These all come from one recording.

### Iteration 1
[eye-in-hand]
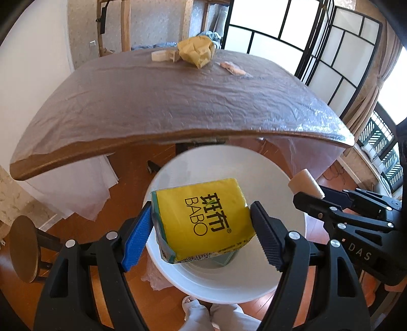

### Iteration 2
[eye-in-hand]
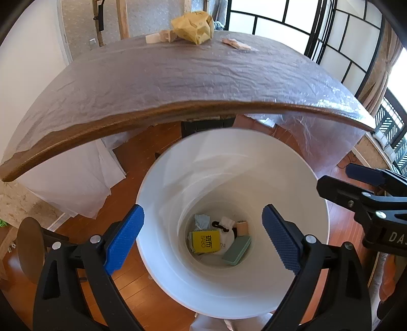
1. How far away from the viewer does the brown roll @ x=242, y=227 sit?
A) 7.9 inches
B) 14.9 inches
B
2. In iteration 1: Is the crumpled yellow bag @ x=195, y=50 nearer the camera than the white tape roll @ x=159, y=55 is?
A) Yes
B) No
A
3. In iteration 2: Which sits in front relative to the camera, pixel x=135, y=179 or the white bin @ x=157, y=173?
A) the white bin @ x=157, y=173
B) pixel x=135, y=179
A
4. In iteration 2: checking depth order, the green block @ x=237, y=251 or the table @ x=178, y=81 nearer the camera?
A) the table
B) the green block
A
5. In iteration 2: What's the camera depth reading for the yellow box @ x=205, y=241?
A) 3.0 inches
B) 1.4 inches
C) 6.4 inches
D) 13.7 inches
D
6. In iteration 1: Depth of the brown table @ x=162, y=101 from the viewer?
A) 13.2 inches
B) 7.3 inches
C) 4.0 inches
B
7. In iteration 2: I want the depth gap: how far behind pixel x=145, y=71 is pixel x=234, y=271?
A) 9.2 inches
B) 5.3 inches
B
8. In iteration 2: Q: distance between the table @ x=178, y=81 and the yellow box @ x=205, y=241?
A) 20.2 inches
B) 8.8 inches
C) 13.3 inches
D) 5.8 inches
C
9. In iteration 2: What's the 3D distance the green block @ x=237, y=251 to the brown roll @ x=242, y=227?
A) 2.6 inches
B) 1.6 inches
A
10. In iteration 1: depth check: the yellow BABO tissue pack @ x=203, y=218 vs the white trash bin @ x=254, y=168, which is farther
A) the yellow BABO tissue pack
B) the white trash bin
B
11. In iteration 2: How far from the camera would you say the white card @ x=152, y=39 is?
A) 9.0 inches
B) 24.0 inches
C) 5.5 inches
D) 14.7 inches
A
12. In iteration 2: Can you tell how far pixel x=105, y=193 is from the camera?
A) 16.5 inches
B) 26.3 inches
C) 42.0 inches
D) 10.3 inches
A
